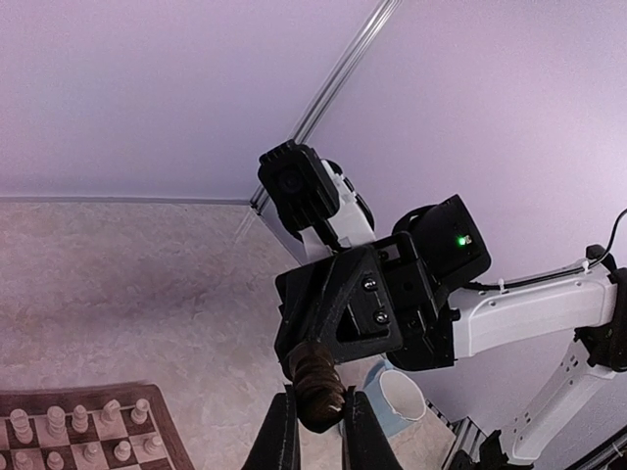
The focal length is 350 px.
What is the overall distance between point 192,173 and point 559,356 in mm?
838

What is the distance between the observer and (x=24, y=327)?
290 mm

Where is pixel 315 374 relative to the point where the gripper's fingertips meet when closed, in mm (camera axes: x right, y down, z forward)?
(-1, -11, 0)

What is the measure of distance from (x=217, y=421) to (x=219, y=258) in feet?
1.052

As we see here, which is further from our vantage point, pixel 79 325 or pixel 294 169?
pixel 79 325

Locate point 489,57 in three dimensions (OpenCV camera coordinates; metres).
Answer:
(0.355, -0.362, 0.578)

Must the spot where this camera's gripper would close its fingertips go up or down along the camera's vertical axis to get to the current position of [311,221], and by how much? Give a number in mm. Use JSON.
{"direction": "up", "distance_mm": 59}

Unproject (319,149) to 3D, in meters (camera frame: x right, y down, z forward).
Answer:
(0.013, -0.210, 0.828)

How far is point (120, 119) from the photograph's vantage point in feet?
1.625

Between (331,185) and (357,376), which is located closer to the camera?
(331,185)

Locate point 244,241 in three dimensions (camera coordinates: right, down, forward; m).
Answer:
(-0.145, 0.012, 0.707)

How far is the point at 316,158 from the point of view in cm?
20.8

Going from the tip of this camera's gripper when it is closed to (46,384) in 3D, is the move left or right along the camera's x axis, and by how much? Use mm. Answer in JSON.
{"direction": "left", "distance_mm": 283}

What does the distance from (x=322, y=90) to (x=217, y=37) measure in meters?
0.328

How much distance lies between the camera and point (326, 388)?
8.7 centimetres

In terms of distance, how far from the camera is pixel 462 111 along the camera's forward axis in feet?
2.047

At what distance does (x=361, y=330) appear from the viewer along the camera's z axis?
7.17 inches

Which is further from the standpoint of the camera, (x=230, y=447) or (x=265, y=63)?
(x=265, y=63)

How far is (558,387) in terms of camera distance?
344 millimetres

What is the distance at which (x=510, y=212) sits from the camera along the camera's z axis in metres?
0.585

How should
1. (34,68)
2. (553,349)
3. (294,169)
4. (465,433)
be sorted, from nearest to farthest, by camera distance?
(294,169), (34,68), (553,349), (465,433)

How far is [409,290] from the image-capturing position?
0.668ft

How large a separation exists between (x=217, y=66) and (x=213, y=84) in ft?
0.124

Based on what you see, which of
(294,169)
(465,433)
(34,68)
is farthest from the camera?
(465,433)

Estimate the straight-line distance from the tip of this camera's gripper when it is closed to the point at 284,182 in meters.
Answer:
0.139

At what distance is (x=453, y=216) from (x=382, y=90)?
56.1cm

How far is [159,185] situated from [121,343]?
37.9cm
